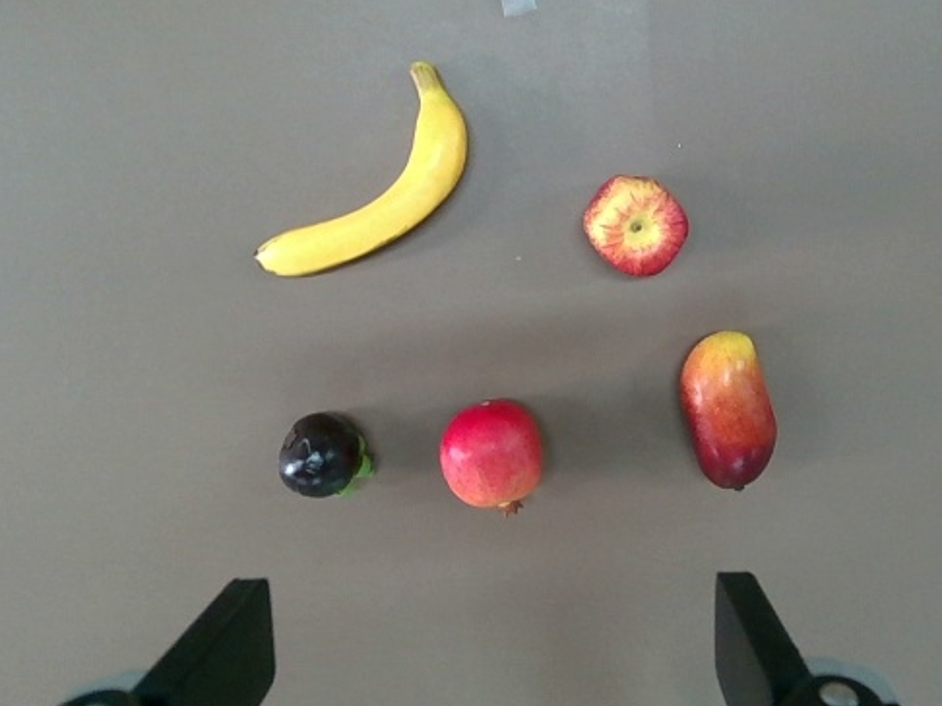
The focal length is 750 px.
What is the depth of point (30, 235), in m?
0.57
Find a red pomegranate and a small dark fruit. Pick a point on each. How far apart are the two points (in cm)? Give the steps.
Red pomegranate: pixel (493, 454), depth ≈ 54.1 cm
Small dark fruit: pixel (320, 454), depth ≈ 55.2 cm
Offset in the image plane ≈ 12.8 cm
Depth offset = 55.2 - 54.1 = 1.1 cm
Total distance = √(offset in the image plane² + depth offset²) = √(12.8² + 1.1²) = 12.8 cm
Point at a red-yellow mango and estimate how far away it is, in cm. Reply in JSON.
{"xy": [729, 410], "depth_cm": 54.7}
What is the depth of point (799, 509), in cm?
61.8
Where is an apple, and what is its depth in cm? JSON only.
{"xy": [634, 225], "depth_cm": 50.7}
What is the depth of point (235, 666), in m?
0.13
